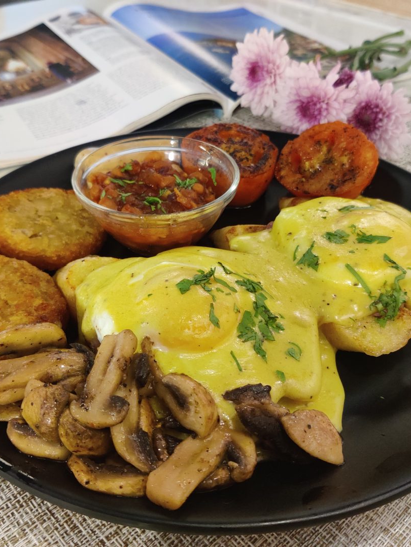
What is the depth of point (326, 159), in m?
0.313
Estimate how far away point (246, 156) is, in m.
0.307
